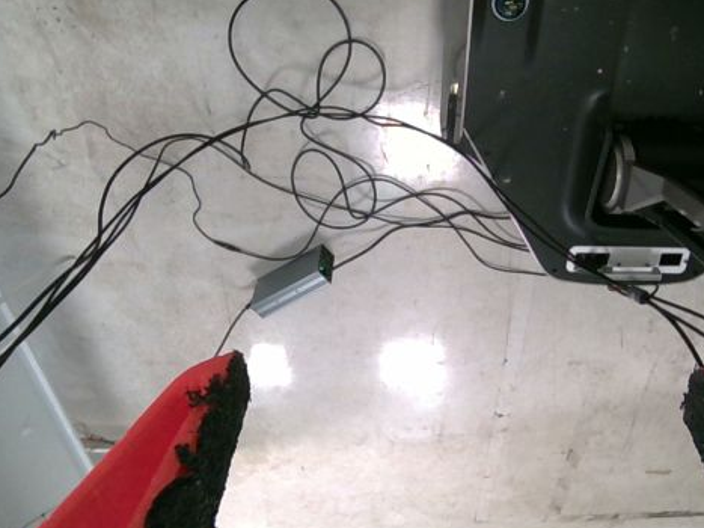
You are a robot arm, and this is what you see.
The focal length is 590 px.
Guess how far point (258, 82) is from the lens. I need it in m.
Roughly 1.15 m

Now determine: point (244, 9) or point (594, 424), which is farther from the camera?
Point (594, 424)

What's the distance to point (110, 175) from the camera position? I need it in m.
Roughly 1.31 m

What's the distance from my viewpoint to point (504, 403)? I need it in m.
Roughly 1.78 m

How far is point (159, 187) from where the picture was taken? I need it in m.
Roughly 1.34 m

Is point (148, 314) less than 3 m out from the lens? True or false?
True

